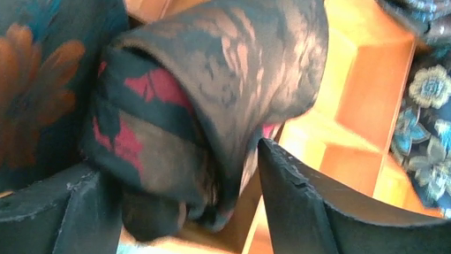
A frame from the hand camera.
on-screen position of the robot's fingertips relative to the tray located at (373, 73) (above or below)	Below
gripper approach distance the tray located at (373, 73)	9.6 cm
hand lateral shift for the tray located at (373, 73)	Right by 12.9 cm
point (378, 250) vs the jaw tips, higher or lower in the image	Lower
